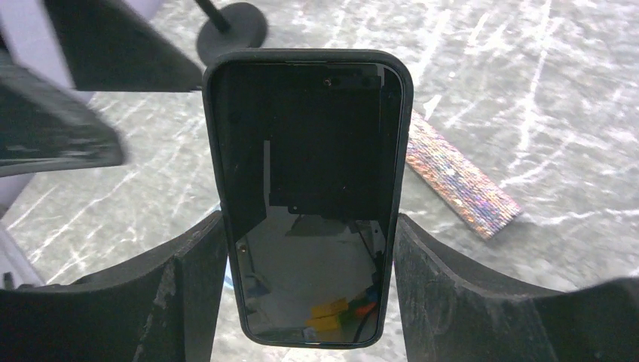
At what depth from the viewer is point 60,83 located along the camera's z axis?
52.2 cm

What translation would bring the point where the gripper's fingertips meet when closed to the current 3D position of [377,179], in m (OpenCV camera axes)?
(0.026, -0.019, -0.021)

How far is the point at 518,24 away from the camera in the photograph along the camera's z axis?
336 millimetres

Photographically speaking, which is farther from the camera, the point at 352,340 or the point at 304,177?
the point at 352,340

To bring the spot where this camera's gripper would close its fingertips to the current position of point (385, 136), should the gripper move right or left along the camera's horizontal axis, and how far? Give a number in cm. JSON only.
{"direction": "right", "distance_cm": 2.8}

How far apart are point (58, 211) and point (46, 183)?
0.214ft

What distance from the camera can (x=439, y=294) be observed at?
0.085 meters

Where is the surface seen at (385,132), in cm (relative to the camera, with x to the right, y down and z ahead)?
(2.2, -1.7, 12.0)

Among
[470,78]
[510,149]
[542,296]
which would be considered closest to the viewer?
[542,296]

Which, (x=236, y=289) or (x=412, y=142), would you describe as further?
(x=412, y=142)

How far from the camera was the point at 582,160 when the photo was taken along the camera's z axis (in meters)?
0.275

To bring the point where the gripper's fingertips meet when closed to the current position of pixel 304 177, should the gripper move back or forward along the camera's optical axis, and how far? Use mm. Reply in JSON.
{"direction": "back", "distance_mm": 21}

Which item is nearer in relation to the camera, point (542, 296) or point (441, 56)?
point (542, 296)

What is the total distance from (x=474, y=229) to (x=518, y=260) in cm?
4.3

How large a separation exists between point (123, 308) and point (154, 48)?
0.155 metres

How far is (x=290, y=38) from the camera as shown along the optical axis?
17.01 inches

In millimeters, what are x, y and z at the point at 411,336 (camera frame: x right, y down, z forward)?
(30, 54, 112)

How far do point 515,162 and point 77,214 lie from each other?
543 mm

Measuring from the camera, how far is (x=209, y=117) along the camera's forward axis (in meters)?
0.120

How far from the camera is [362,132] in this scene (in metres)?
0.120

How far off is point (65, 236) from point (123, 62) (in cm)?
38.7

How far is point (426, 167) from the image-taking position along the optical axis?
284 millimetres

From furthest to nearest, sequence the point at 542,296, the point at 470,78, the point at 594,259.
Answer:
the point at 470,78 > the point at 594,259 > the point at 542,296

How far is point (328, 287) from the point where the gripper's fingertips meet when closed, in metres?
0.032

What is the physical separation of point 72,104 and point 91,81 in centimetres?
10.4

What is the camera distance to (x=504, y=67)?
32.5cm

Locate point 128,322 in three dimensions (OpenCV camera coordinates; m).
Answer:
(-0.042, 0.031, 0.069)
